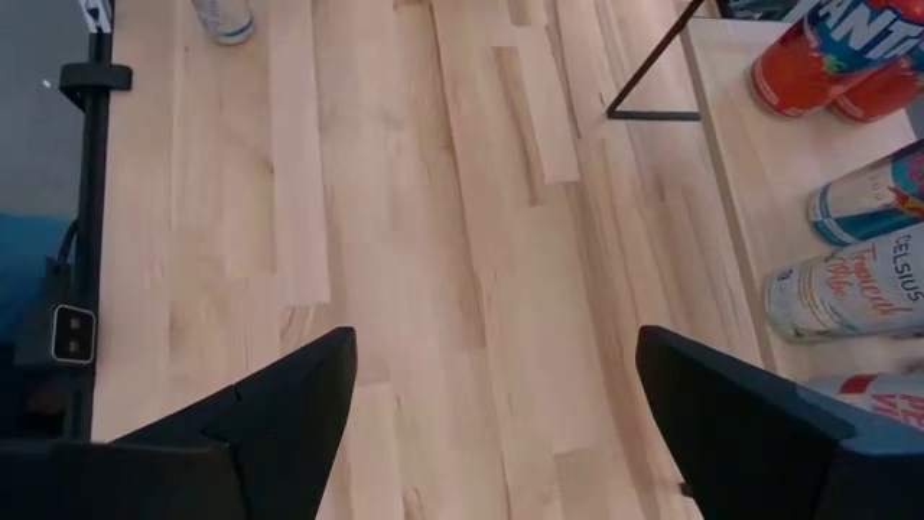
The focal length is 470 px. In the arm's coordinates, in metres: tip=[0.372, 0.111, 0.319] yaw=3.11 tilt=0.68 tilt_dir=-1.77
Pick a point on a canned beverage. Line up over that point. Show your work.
Canned beverage: at (848, 293)
Where the gripper would land: (419, 394)
Offset right in the picture ≈ 0.238 m
Offset up in the picture ≈ 0.052 m
Picture right, in the arm's axes = (cos(yaw), sin(yaw)) = (cos(3.11), sin(3.11)) = (-1.000, 0.032)
Picture up, in the arm's axes = (-sin(yaw), cos(yaw)) = (-0.032, -1.000)
Move = offset right · picture right + offset up · picture up = 0.238 · (-1.000, 0.032) + 0.052 · (-0.032, -1.000) = (-0.240, -0.044) m
New position = tip + move = (0.372, 0.111) + (-0.240, -0.044) = (0.132, 0.067) m
Distance to move = √((-0.240)² + (-0.044)²) = 0.244 m
Already lined up (within 0.02 m)? 0.244 ≥ 0.02, so no
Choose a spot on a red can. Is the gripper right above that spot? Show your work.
Red can: at (890, 88)
Where the gripper would land: (419, 394)
Offset right in the picture ≈ 0.345 m
Offset up in the picture ≈ 0.223 m
Picture right, in the arm's axes = (cos(yaw), sin(yaw)) = (cos(3.11), sin(3.11)) = (-1.000, 0.032)
Picture up, in the arm's axes = (-sin(yaw), cos(yaw)) = (-0.032, -1.000)
Move = offset right · picture right + offset up · picture up = 0.345 · (-1.000, 0.032) + 0.223 · (-0.032, -1.000) = (-0.352, -0.212) m
New position = tip + move = (0.372, 0.111) + (-0.352, -0.212) = (0.020, -0.101) m
Distance to move = √((-0.352)² + (-0.212)²) = 0.411 m
Lined up (within 0.02 m)? 0.411 ≥ 0.02, so no
